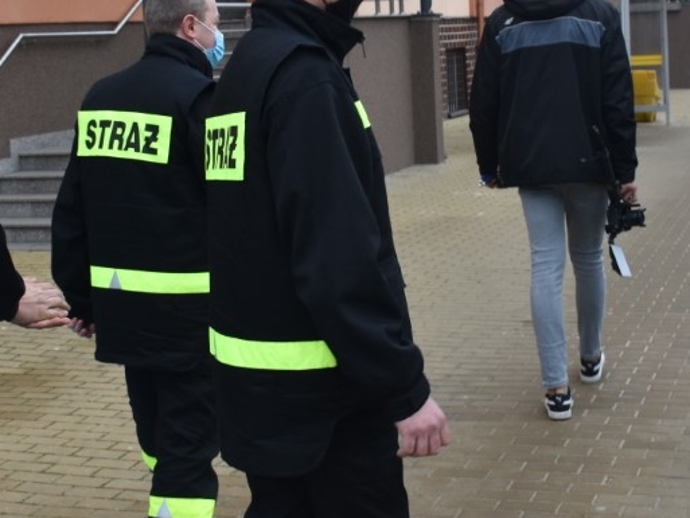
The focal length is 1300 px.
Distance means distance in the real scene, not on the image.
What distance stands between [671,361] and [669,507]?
7.20 ft

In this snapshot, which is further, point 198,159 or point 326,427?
point 198,159

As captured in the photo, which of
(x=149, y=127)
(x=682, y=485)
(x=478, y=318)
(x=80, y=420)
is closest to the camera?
(x=149, y=127)

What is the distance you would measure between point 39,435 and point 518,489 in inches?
90.0

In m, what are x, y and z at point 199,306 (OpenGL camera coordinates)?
(-0.43, -0.14, -3.93)

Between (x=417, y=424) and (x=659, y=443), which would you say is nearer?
(x=417, y=424)

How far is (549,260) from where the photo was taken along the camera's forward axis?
231 inches

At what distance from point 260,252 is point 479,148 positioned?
3.29m

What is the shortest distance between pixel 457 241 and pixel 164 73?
732 cm

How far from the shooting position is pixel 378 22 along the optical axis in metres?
15.7

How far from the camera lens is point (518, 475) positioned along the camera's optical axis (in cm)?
521

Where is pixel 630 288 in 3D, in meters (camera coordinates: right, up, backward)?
(1.94, -0.20, -8.80)

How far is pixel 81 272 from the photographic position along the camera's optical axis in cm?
411

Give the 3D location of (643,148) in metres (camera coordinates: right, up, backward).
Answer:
(4.34, 1.60, -18.68)

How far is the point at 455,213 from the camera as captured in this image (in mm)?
12714

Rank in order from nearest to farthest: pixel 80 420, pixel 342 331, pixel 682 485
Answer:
pixel 342 331
pixel 682 485
pixel 80 420

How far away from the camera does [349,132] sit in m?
2.86

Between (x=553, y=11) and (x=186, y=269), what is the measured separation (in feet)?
8.32

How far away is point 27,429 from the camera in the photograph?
6.14 m

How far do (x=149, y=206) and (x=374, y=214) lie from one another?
1.23 m

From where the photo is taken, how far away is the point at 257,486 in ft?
10.00

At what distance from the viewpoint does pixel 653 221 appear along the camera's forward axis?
467 inches
